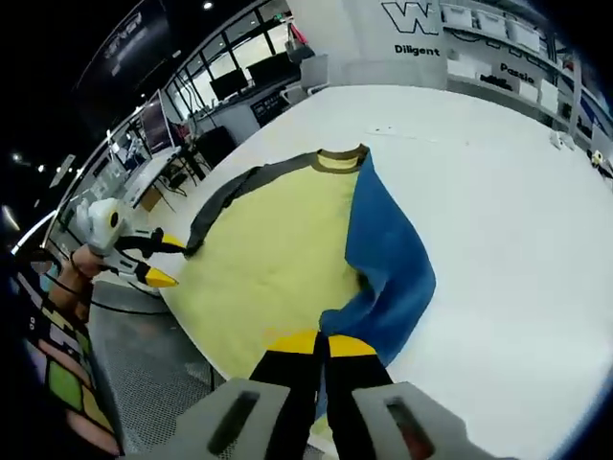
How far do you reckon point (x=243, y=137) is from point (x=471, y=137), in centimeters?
Around 233.2 centimeters
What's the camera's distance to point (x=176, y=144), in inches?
Around 20.8 inches
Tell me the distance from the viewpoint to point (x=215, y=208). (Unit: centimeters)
Around 41.5 centimeters
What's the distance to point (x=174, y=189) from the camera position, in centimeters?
Around 273.2 centimeters
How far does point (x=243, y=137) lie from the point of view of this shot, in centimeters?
Around 206.2 centimeters
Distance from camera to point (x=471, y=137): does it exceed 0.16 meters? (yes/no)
Yes
